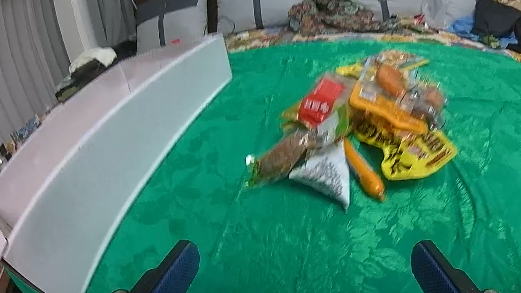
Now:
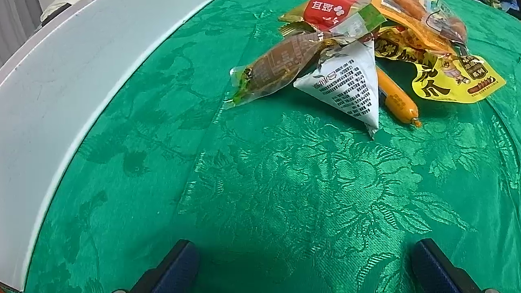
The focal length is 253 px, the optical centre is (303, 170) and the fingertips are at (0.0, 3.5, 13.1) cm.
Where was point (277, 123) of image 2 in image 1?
[279, 202]
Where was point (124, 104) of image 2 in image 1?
[164, 179]
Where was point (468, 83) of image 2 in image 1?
[427, 157]
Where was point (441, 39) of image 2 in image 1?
[413, 117]
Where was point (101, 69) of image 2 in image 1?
[144, 149]
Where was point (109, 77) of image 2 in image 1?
[150, 154]
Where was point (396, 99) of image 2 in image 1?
[366, 179]
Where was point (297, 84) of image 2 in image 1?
[291, 176]
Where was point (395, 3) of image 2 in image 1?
[377, 85]
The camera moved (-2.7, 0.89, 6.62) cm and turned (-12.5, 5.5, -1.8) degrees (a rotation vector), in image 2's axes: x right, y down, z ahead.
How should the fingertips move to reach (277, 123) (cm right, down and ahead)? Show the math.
In image 1: (279, 202)
Lens distortion: small
With the camera's turn undone = (279, 202) rotated by (12.5, -5.5, 1.8) degrees = (254, 145)
Parallax in x = 254 - 277 = -23 px
Pixels from centre = 254 - 303 = -49 px
Depth = (focal length * move right - pixels from centre * move ahead) / parallax = (253 * (-2.7) - (-49) * 6.62) / (-23) = (-683.1 - (-324.38)) / (-23) = -358.72 / (-23) = 15.6 cm
Right of the camera = (x - centre x) * depth / focal length = (277 - 303) * 15.6 / 253 = -1.6 cm
Down from the camera = (y - centre y) * depth / focal length = (123 - 170) * 15.6 / 253 = -2.9 cm
Offset = (right, down, depth) - fingertips = (-1.6, -2.9, 15.6) - (0.0, 3.5, 13.1) = (-1.6, -6.4, 2.5) cm
Would the fingertips close on that exact spot? no
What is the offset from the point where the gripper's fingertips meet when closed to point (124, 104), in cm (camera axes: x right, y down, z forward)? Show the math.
In image 1: (164, 179)
Lens distortion: too large to triangulate
Depth by eye ≈ 18.4 cm
Right of the camera ≈ -16.5 cm
Down from the camera ≈ -6.1 cm
Offset = (right, down, depth) - fingertips = (-16.5, -6.1, 18.4) - (0.0, 3.5, 13.1) = (-16.5, -9.6, 5.3) cm
Would the fingertips close on that exact spot? no
